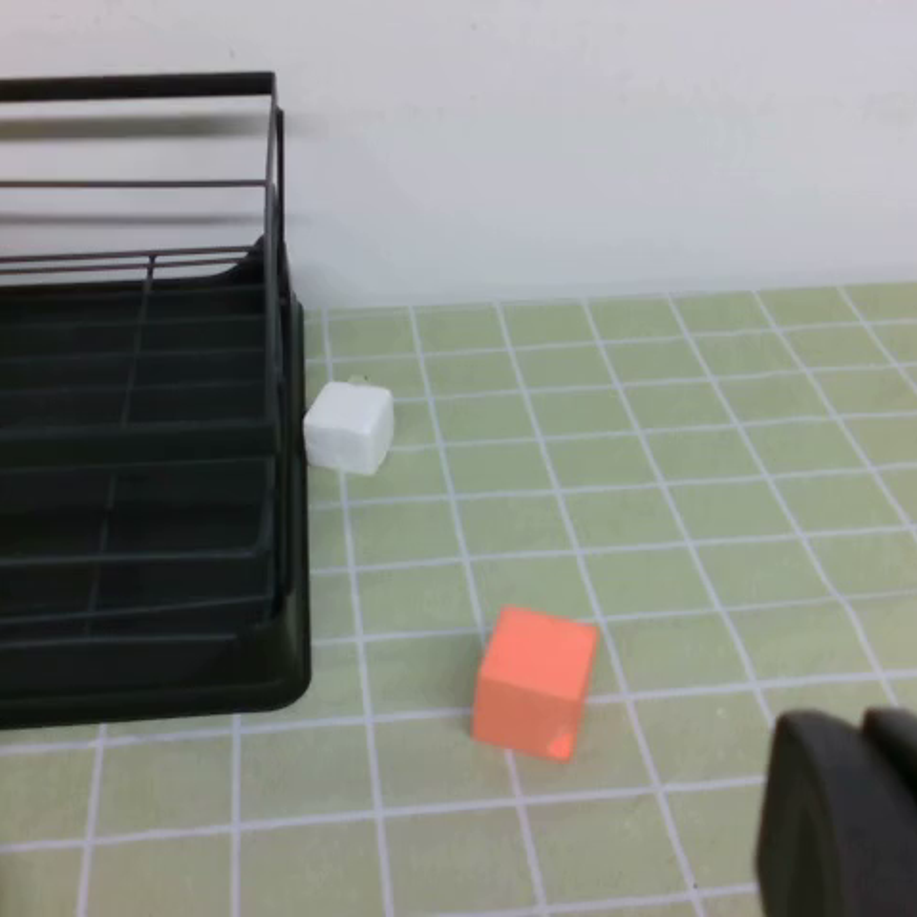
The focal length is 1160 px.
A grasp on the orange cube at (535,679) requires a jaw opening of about 3.8 centimeters.
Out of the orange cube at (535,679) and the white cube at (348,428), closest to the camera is the orange cube.
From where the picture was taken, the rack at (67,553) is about 48.8 centimeters away.
